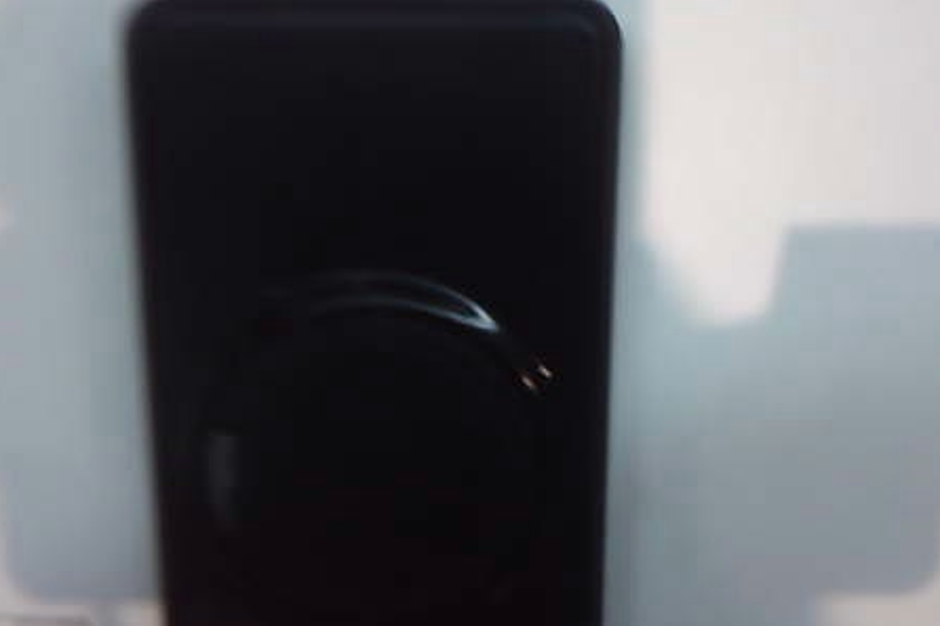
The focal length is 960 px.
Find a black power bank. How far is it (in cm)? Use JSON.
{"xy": [376, 169], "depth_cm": 13.4}
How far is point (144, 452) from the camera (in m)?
0.16
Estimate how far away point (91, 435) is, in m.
0.16
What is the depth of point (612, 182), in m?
0.14
